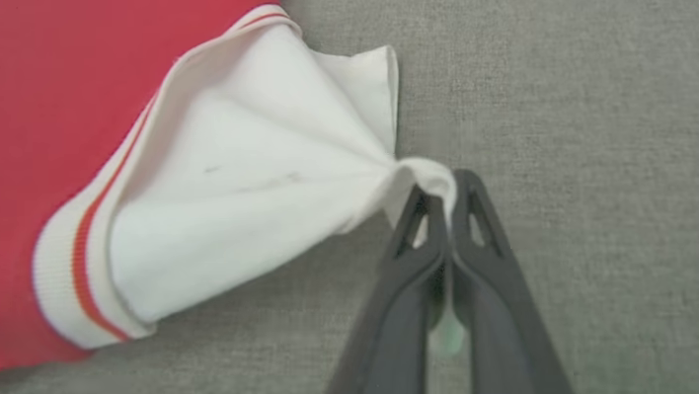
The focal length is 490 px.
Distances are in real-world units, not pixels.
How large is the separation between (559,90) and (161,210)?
0.142 meters

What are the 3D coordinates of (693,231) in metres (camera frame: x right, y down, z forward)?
(0.111, 0.012, 0.140)

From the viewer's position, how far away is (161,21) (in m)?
0.233

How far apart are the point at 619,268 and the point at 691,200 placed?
0.119 feet

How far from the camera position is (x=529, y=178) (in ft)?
0.530

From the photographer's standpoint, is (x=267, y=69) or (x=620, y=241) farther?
(x=267, y=69)

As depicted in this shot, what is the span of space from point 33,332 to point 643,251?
183mm

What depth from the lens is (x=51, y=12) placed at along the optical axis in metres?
0.256

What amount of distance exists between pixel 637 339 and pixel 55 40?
0.271 m

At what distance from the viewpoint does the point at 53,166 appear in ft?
0.661

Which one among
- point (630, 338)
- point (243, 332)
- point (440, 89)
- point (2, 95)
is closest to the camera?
point (630, 338)

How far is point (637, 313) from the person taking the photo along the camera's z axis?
135mm

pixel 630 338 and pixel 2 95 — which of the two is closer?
pixel 630 338

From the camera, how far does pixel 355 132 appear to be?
0.147m

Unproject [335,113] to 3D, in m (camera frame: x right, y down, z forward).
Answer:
(-0.004, -0.026, 0.154)

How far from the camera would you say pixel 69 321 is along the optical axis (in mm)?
149

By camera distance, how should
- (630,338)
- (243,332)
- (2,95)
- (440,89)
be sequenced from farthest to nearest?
(2,95) > (440,89) > (243,332) > (630,338)

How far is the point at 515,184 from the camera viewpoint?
0.162m

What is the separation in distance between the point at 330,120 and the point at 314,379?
0.078 metres

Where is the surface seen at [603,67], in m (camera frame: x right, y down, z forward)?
(0.101, -0.051, 0.175)

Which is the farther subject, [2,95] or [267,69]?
[2,95]

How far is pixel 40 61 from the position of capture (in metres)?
0.238
